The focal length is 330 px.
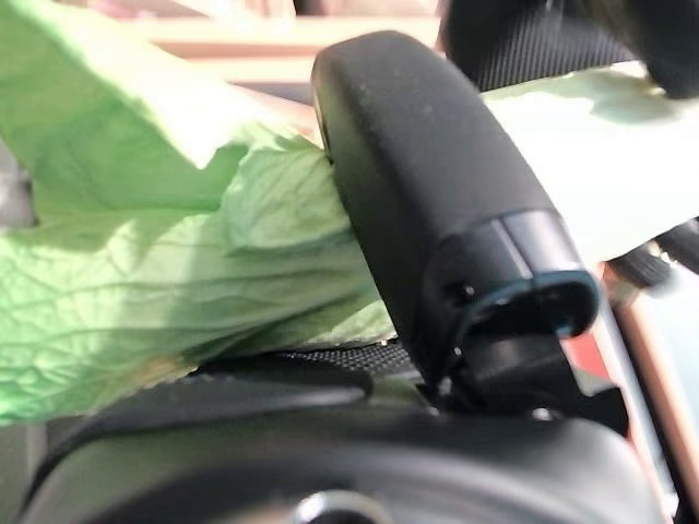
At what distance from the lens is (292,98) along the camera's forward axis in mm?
572

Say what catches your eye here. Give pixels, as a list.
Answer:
- leaves [141,273]

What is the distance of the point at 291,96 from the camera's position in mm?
570

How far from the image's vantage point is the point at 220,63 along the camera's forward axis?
520 mm

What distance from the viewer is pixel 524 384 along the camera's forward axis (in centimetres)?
5.3

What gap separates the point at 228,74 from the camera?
0.53 m

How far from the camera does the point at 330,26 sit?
21.55 inches
